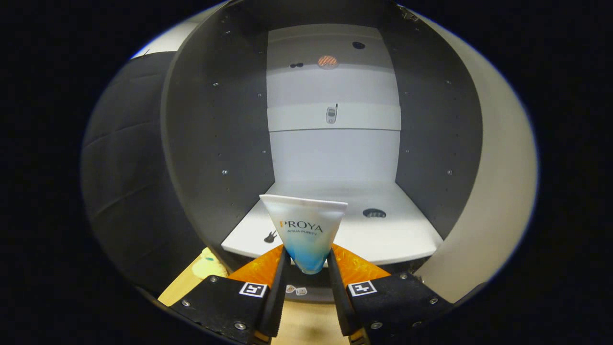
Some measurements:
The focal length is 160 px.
(1) When you look at this photo, can you tell me which of the two, the spot at (406,124) or the open cabinet near (215,143), is positioned farther away from the camera that took it?
Solution: the spot at (406,124)
(2) Which is the closer of the two, the spot at (299,91) or the spot at (417,92)?
Solution: the spot at (417,92)
(3) Taking 20 centimeters as the threshold, is the spot at (391,109) beyond it from the camera? Answer yes or no.
Solution: yes
(4) If I'm looking through this camera, how far away is the spot at (432,147), in centimeters?
Solution: 20.6 centimeters
(5) What distance is the spot at (210,187) from the camera at, in centimeters?
Solution: 19.0 centimeters
